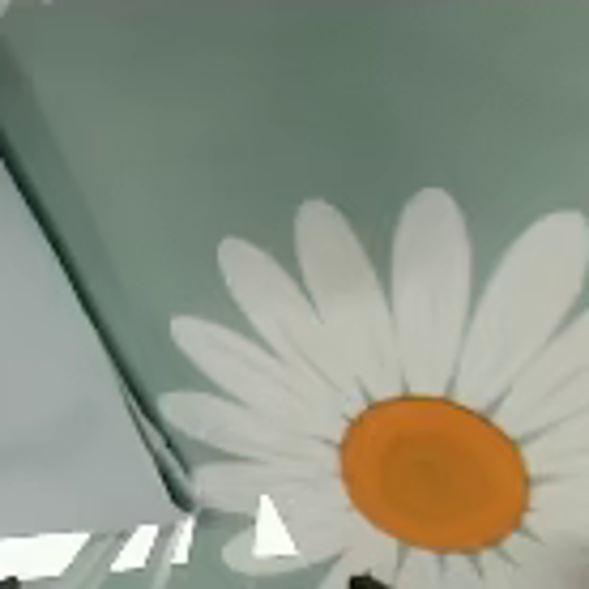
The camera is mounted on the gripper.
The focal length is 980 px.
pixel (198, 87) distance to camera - 18.9 cm
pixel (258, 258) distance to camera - 19.9 cm
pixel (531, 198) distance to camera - 17.7 cm
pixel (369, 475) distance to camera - 21.2 cm
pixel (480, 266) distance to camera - 18.5 cm
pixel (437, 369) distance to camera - 19.6 cm
